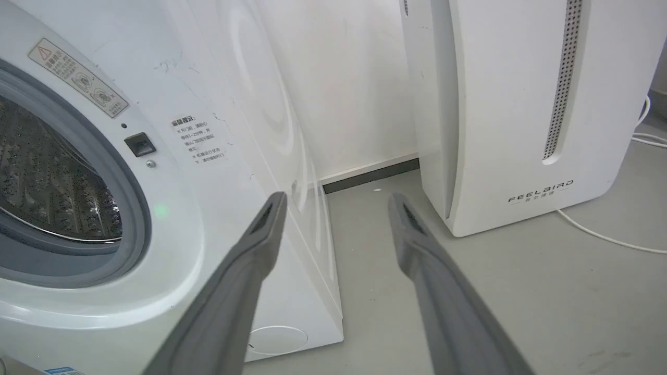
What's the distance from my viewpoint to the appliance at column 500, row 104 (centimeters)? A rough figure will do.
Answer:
It's roughly 41 centimeters from the lens.
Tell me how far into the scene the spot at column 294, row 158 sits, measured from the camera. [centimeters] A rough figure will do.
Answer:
Roughly 52 centimeters from the viewpoint.
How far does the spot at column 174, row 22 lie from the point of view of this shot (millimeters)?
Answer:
Looks like 192 millimeters.
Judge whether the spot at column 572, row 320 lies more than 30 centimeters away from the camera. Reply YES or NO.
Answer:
YES
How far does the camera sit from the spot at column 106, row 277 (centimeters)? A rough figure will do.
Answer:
Around 35 centimeters.
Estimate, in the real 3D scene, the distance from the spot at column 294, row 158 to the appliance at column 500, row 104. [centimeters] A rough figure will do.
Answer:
Straight line: 37 centimeters.
